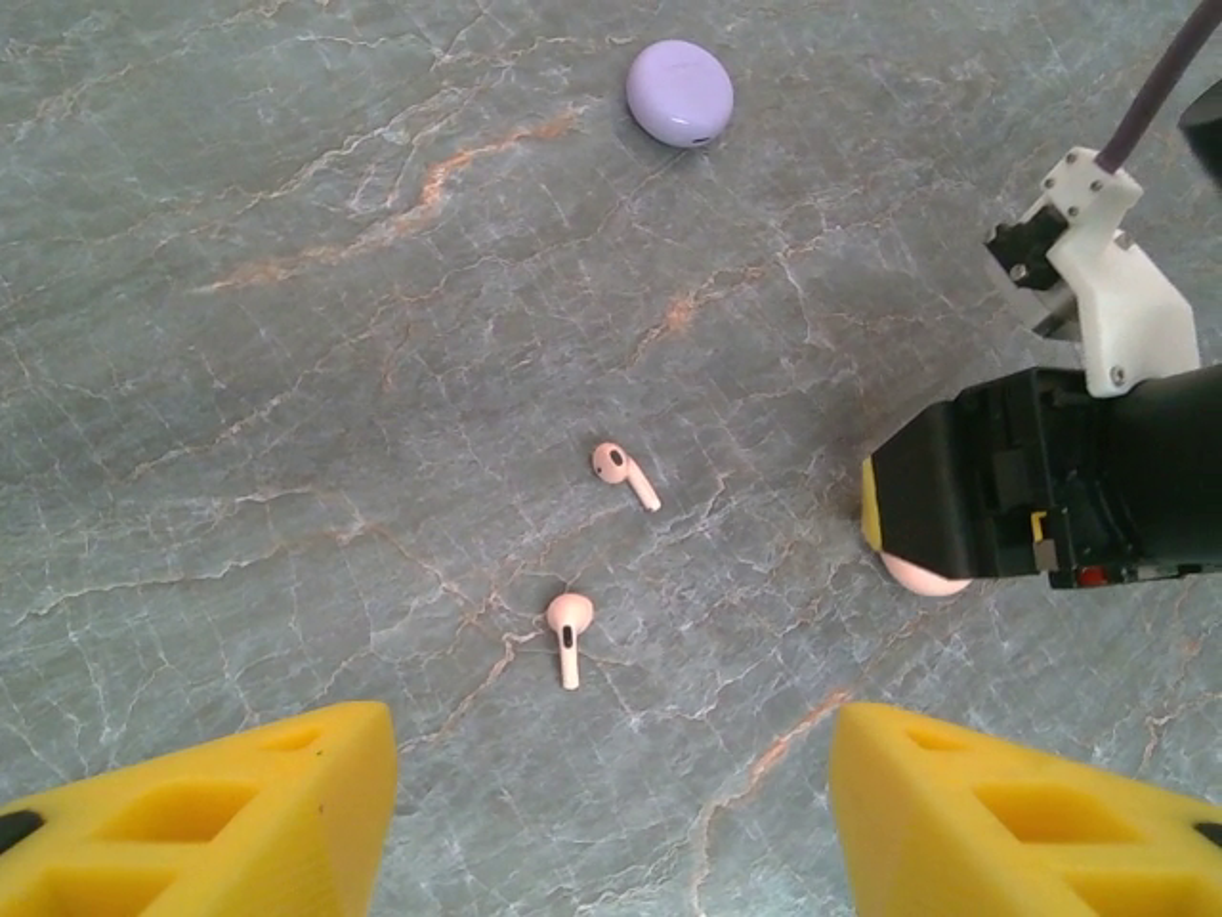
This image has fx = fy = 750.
Jaw opening for the closed lilac case, in m? Digits only.
0.050
